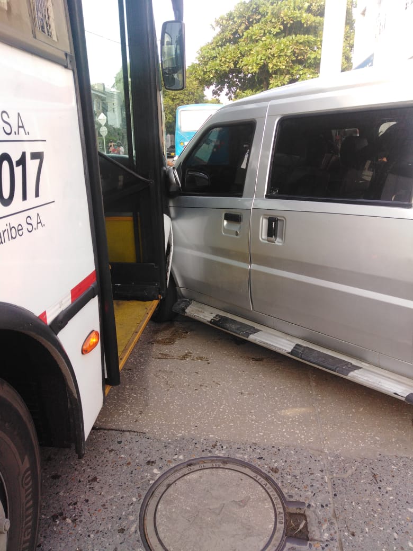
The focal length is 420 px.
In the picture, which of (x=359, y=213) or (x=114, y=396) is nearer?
(x=359, y=213)

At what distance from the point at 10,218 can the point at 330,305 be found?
2.09 meters

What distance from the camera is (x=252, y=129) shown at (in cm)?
328

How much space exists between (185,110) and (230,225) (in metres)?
17.0

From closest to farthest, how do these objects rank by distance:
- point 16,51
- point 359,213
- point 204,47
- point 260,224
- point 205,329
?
point 16,51 → point 359,213 → point 260,224 → point 205,329 → point 204,47

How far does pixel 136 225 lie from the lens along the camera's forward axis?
11.8ft

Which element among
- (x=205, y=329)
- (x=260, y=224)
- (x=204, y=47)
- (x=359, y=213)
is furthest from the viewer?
(x=204, y=47)

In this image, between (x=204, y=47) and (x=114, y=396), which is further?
(x=204, y=47)

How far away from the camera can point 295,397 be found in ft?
10.3

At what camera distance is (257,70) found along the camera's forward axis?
18.6 metres

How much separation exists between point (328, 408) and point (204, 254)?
1.60 m

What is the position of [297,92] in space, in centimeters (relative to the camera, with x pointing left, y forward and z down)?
(-63, 295, -127)

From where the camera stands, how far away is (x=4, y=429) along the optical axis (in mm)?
1507

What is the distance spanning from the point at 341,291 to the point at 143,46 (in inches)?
92.3

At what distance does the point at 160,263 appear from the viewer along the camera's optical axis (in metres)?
3.64

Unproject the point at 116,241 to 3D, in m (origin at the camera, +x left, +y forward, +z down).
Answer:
(0.78, 3.66, -0.29)

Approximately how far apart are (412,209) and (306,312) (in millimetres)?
997

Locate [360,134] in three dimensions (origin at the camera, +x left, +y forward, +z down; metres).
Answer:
(-0.96, 2.64, -0.88)

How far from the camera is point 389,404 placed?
3.02 metres

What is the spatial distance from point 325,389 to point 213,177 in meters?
1.96

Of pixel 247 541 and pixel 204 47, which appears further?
pixel 204 47

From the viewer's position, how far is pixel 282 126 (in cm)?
307

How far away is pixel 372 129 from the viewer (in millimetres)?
2578
